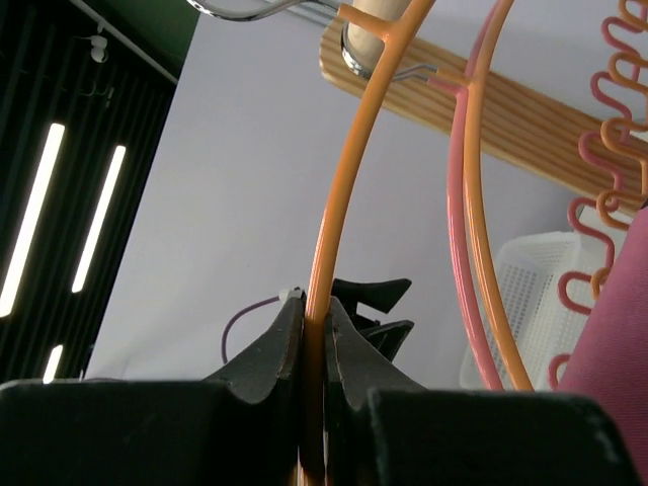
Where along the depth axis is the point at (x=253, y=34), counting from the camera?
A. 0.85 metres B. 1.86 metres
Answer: A.
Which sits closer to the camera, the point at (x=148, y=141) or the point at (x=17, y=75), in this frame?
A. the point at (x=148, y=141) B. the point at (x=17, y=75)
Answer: B.
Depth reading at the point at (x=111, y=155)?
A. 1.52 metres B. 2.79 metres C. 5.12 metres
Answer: B.
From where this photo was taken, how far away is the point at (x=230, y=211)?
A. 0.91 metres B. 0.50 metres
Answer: A.
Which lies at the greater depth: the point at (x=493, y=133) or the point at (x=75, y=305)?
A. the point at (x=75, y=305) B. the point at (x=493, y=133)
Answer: A.
